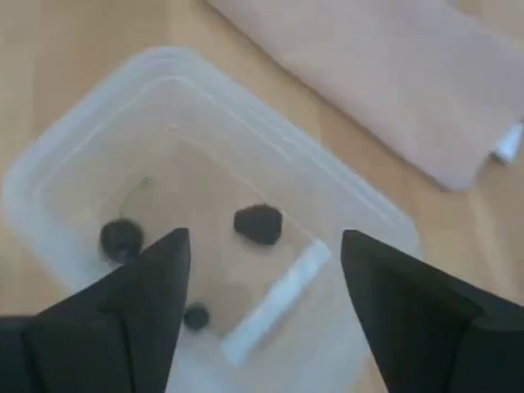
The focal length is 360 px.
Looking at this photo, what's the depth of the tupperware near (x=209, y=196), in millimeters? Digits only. 216
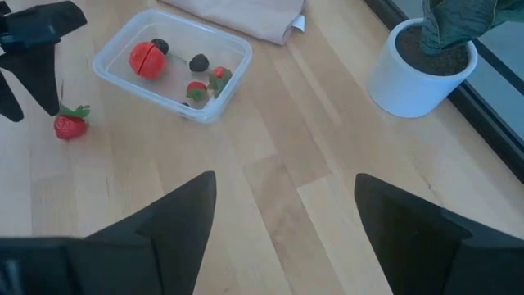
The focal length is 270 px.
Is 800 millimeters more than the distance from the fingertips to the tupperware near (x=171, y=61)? yes
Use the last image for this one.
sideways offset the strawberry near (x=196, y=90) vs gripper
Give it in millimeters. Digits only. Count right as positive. -96
